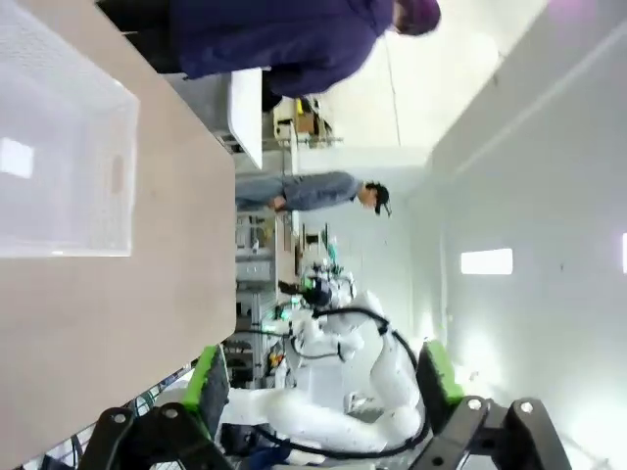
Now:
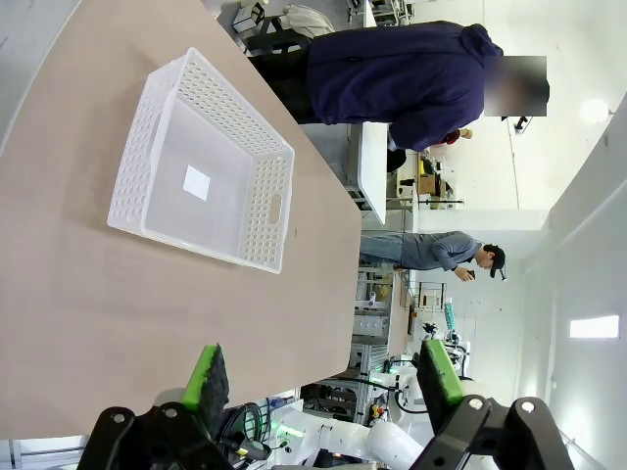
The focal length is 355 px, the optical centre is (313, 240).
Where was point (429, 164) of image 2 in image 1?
[307, 102]
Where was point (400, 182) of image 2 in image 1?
[277, 122]
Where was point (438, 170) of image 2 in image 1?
[316, 109]
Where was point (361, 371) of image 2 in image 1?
[253, 321]
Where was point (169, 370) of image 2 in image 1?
[24, 399]
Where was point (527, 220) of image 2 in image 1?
[409, 157]
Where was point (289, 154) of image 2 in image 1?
[131, 104]
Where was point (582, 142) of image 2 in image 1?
[468, 81]
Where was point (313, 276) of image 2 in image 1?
[179, 241]
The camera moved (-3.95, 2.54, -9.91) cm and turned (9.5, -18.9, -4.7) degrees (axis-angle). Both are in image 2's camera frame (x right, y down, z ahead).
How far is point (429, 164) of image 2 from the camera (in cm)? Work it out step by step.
Same point in image 1: (307, 102)
Lens distortion: too large to triangulate
Estimated depth ≈ 392.8 cm
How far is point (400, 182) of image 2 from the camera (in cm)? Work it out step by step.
Same point in image 1: (277, 122)
Lens distortion: small
Without the rotation = (277, 122) rotated by (-9.5, 18.9, 4.7) degrees = (402, 185)
Parallax in y = 185 - 182 = 3 px, too small to triangulate
Estimated depth ≈ 414.0 cm
